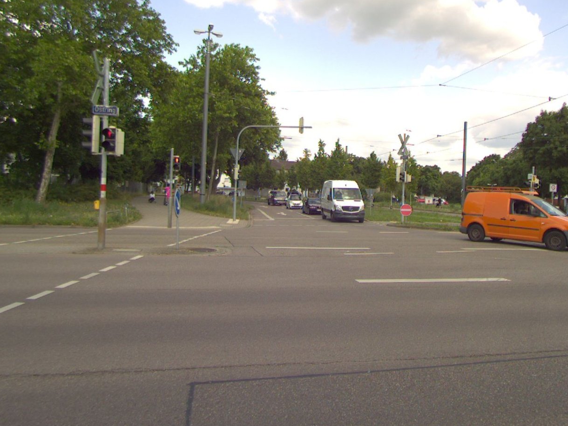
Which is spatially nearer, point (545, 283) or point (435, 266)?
point (545, 283)

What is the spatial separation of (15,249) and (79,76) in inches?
482

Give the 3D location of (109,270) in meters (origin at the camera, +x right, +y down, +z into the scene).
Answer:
(-3.05, 0.96, 8.11)

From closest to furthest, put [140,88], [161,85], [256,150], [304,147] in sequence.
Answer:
[140,88] < [161,85] < [304,147] < [256,150]

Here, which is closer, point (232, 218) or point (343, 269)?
point (343, 269)

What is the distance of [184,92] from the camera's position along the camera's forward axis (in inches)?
1455

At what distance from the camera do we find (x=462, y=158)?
2360 inches

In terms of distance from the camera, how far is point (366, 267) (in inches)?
357

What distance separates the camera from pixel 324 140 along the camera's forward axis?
52.2 m

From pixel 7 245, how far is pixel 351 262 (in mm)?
7651

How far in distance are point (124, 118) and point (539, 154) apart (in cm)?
4363

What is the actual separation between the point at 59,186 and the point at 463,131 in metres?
49.4

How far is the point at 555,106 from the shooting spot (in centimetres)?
5005

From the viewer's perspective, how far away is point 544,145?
49213 millimetres

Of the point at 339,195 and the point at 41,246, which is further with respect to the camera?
the point at 339,195

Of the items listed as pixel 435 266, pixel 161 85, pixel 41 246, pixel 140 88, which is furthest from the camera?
pixel 161 85

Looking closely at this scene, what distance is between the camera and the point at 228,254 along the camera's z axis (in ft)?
33.7

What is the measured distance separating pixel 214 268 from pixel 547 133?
51400 millimetres

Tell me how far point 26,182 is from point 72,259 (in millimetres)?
22954

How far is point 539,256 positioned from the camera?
11378 millimetres

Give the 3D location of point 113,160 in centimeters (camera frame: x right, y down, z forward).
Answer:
(-1348, -399, 3659)

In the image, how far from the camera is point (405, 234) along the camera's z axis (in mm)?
17169

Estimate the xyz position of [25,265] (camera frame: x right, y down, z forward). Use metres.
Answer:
(-4.55, 0.88, 8.23)
